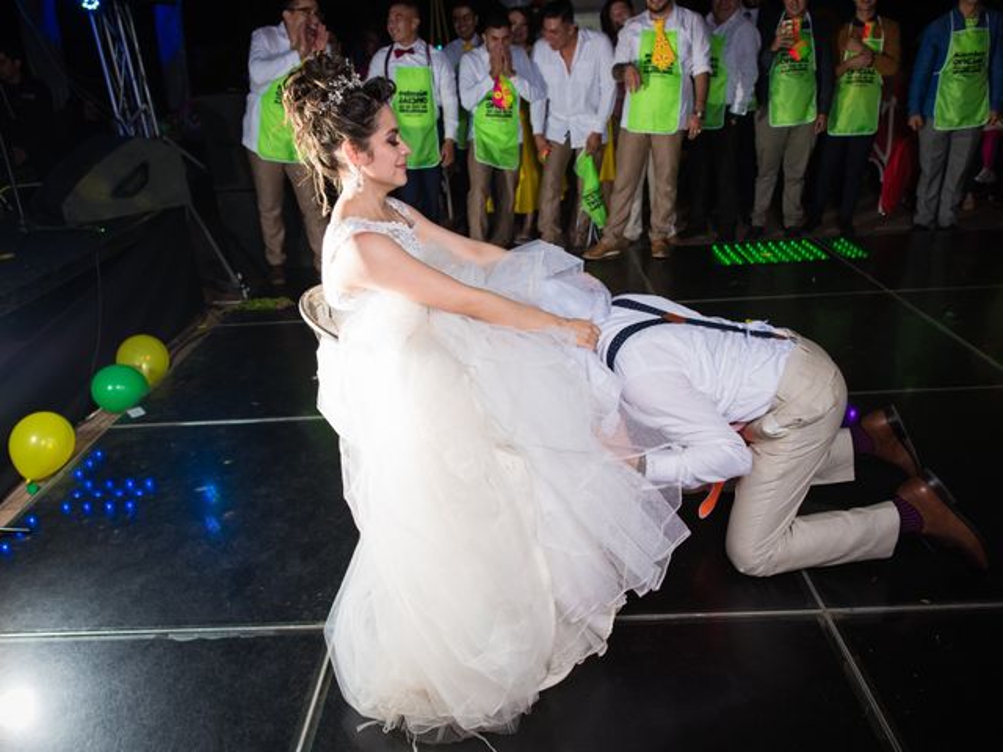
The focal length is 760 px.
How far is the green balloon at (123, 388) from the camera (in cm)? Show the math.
Edges: (90, 388), (149, 388)
Actual span ≈ 29.8 cm
Span in the image = 149 − 90 = 59 px
Distance = focal length × actual span / span in the image = 760 × 29.8 / 59 = 383.9 cm
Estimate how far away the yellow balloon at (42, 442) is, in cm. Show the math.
Edges: (42, 411), (42, 481)
Actual span ≈ 29.5 cm
Span in the image = 481 − 411 = 70 px
Distance = focal length × actual span / span in the image = 760 × 29.5 / 70 = 320.3 cm
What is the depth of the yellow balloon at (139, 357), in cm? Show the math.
Edges: (122, 341), (168, 372)
Actual span ≈ 30.1 cm
Span in the image = √((168 − 122)² + (372 − 341)²) = 55 px
Distance = focal length × actual span / span in the image = 760 × 30.1 / 55 = 415.9 cm
